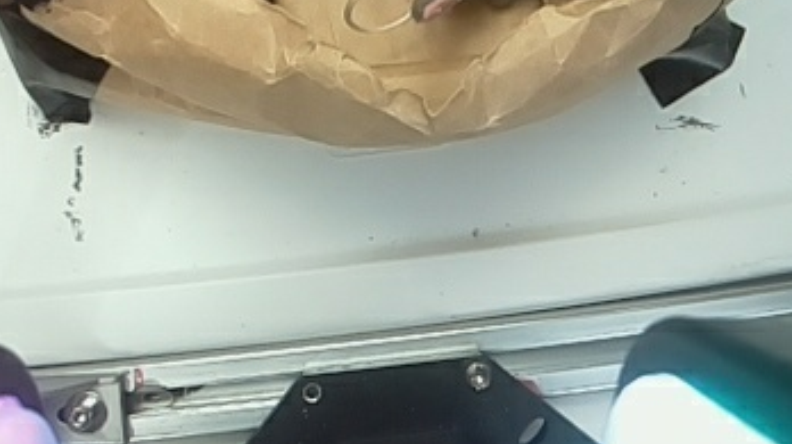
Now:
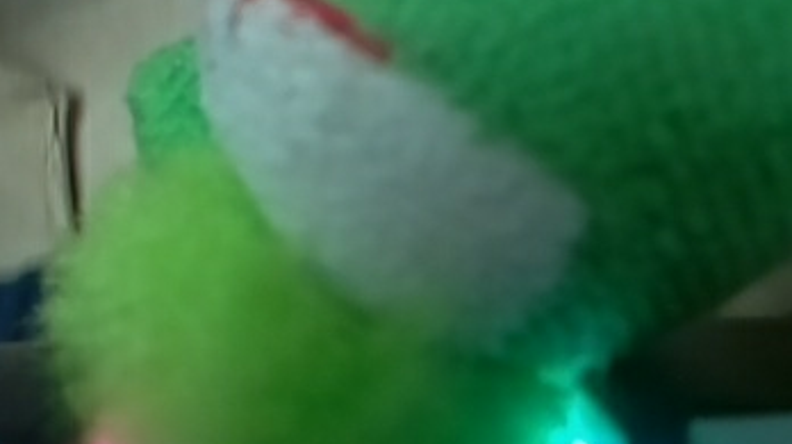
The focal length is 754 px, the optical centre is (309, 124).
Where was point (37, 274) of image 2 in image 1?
out of view
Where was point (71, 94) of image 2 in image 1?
out of view
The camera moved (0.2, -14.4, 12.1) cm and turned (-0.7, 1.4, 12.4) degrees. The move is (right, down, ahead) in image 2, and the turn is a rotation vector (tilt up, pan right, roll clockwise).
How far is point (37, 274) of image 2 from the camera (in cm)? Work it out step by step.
In image 1: out of view, so can't triangulate
Depth ≈ 16.8 cm
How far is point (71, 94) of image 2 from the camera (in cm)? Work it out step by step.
In image 1: out of view, so can't triangulate
Depth ≈ 18.0 cm
